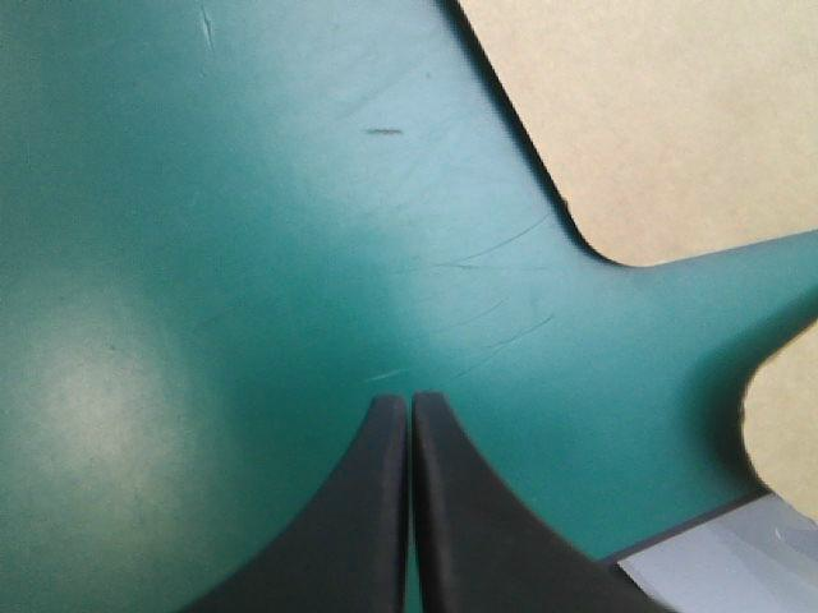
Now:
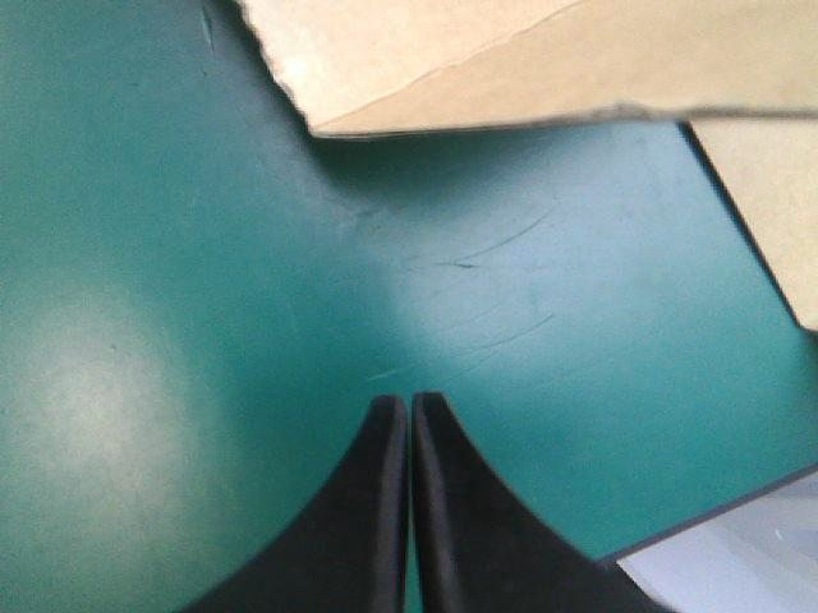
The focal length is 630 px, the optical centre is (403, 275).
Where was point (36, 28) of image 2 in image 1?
[35, 28]
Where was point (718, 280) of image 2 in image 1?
[719, 281]
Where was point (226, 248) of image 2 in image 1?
[226, 249]
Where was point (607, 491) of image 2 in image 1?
[607, 491]
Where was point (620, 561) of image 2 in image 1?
[620, 561]
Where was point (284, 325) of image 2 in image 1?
[284, 326]
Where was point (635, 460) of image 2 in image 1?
[635, 461]
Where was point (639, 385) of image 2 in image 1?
[639, 386]
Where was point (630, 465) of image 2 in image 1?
[630, 466]
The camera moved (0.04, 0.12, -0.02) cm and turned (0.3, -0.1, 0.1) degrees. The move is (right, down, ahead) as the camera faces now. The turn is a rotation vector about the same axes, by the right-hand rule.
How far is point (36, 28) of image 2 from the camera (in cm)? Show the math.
Match in image 1: (35, 28)
Lens distortion: small
With the camera's turn undone = (35, 28) rotated by (-0.3, 0.1, -0.1) degrees = (37, 33)
Disparity in y = 33 - 28 = 5 px, too small to triangulate
Depth by eye ≈ 15.5 cm
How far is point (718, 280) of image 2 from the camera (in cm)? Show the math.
Match in image 1: (719, 281)
Lens distortion: small
With the camera's turn undone = (719, 281) rotated by (-0.3, 0.1, -0.1) degrees = (720, 284)
Disparity in y = 284 - 280 = 4 px, too small to triangulate
Depth by eye ≈ 17.1 cm
